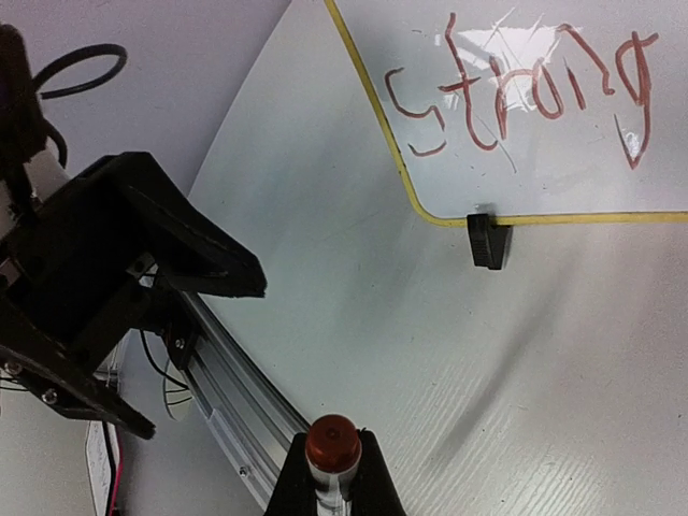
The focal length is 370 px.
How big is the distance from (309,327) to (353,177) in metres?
0.14

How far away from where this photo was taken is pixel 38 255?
0.11m

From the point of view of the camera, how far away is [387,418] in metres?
0.24

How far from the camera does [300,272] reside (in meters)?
0.35

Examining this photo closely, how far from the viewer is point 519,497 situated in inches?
6.57

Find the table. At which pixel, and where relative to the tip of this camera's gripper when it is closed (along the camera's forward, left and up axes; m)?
(516, 354), offset (0.103, -0.104, -0.005)

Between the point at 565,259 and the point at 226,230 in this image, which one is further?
the point at 226,230

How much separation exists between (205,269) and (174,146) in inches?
22.34

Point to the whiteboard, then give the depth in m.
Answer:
(539, 187), 0.174 m

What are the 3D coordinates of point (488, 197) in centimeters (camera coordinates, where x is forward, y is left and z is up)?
(19.6, -8.6, 3.5)

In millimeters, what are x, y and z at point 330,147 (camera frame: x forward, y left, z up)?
(369, 6, 115)

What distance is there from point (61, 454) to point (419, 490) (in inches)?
34.40

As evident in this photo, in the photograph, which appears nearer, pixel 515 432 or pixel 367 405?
pixel 515 432

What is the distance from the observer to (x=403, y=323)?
258mm

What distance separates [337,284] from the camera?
31.3 centimetres

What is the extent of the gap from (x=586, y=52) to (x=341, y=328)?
253mm

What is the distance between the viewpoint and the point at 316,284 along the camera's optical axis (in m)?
0.33

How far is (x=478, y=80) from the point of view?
158mm

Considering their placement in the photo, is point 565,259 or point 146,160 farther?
point 565,259
